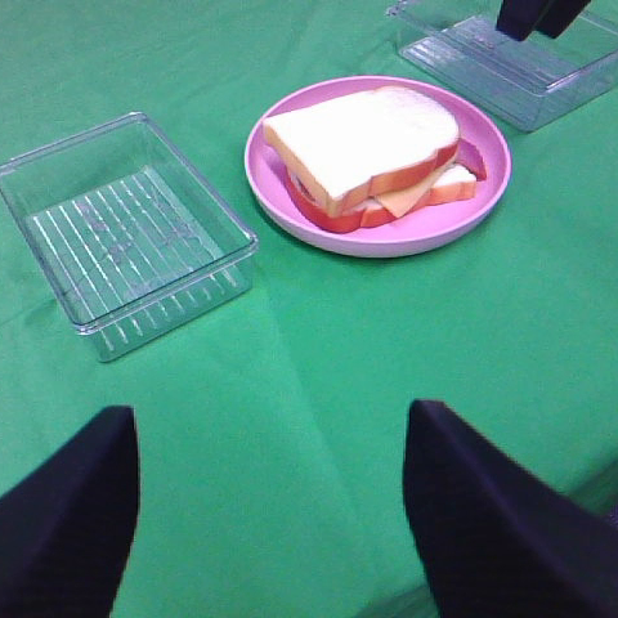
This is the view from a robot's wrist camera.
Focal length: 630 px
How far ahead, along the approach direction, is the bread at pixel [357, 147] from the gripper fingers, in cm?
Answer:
38.9
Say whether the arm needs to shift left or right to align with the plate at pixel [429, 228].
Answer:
right
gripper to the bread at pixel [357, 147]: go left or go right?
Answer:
right
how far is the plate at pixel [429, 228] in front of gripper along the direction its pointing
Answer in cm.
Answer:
37.2
